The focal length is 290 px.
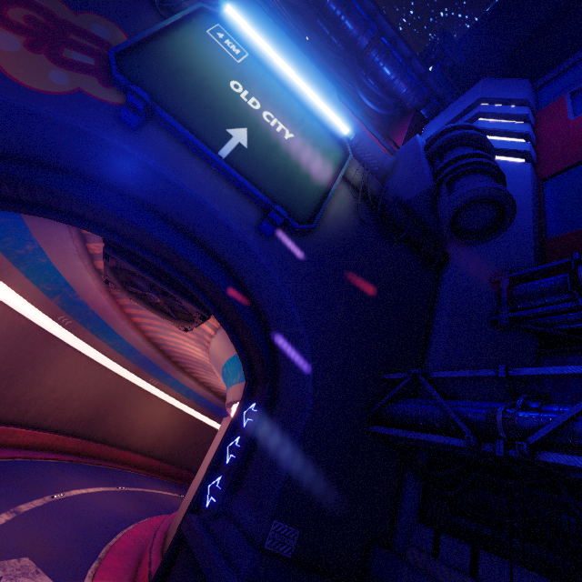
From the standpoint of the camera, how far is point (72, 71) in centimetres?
814

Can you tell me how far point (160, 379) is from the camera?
35.7m

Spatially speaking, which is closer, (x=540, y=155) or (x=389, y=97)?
(x=540, y=155)

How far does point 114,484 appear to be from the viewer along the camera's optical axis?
82.7 ft

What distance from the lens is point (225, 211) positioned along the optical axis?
31.1 feet

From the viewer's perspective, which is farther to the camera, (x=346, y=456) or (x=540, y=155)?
(x=540, y=155)

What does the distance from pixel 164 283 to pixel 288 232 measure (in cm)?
659

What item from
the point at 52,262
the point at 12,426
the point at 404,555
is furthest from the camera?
the point at 12,426

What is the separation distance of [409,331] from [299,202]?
7.26 m

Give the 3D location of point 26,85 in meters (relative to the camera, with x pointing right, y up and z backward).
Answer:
(-6.76, 5.25, -7.45)

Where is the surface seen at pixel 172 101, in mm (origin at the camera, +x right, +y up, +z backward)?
(-3594, 5742, -8812)

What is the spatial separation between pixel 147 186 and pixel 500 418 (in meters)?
12.0

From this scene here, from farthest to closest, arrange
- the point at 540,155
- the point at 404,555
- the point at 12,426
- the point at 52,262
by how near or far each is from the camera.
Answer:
the point at 12,426, the point at 540,155, the point at 52,262, the point at 404,555

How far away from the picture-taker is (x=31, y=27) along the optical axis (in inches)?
311

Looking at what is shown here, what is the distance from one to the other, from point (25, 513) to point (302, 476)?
51.1 ft

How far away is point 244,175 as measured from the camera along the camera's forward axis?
9.47m

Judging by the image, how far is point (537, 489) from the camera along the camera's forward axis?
6.90m

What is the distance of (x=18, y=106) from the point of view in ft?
24.3

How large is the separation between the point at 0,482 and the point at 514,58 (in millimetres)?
74844

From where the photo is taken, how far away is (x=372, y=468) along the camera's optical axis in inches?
384

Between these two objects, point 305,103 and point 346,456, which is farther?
point 305,103

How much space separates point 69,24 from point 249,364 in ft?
42.7

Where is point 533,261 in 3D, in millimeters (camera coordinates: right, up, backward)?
(11763, 1435, -14125)
